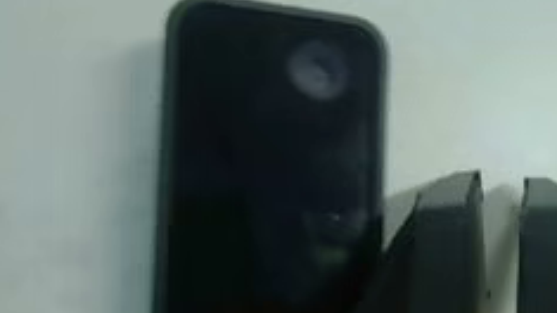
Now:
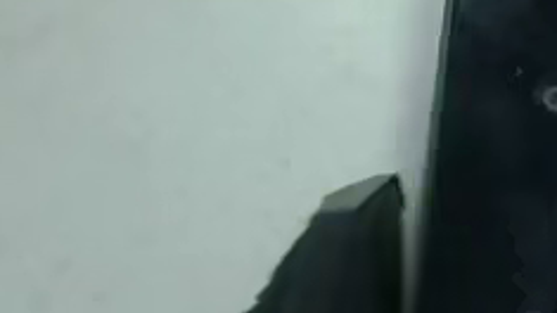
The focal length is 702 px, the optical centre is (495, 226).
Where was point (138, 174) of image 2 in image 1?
out of view
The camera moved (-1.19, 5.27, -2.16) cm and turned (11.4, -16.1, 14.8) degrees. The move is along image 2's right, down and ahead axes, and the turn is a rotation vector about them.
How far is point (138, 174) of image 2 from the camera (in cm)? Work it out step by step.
Same point in image 1: out of view, so can't triangulate
Depth by eye ≈ 11.6 cm
